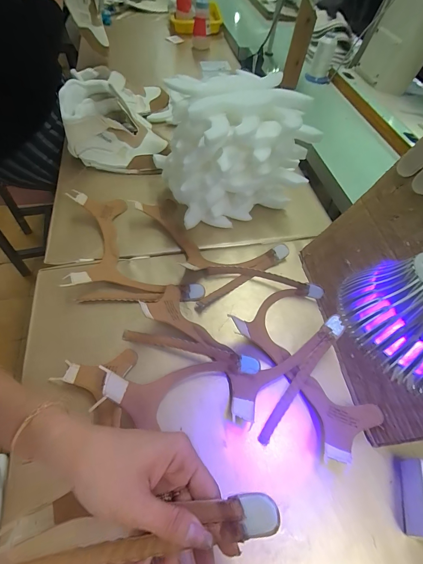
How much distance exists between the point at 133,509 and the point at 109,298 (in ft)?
0.969

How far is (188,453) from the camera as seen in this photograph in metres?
0.218

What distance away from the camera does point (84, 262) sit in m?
0.480

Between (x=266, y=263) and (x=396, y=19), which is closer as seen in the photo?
(x=266, y=263)

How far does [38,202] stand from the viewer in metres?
1.318

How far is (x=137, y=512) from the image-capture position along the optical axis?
19.1cm

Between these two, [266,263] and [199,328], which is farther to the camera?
[266,263]

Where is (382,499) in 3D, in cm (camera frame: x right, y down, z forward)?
(18.9, 24.1, 32.5)

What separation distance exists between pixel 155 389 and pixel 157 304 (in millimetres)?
112

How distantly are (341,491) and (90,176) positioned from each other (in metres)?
0.677

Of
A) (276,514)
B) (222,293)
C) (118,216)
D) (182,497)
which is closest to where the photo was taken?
(276,514)

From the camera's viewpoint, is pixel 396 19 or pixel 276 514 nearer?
pixel 276 514

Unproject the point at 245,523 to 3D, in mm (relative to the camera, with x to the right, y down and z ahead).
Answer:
(23, 164, 200)

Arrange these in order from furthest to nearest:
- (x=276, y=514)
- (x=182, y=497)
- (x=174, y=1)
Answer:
(x=174, y=1) → (x=182, y=497) → (x=276, y=514)

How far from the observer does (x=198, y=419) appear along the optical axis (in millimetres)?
358

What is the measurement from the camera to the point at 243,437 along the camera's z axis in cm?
34.9

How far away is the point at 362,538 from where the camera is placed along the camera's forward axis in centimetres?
30.5

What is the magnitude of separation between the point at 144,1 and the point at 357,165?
3.397 ft

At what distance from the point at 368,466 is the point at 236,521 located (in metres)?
0.223

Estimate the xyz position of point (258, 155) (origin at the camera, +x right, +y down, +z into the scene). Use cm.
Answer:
(7.4, -20.1, 46.4)

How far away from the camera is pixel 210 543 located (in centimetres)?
19.7

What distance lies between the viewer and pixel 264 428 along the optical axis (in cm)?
35.0

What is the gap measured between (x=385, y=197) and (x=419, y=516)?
0.362 metres
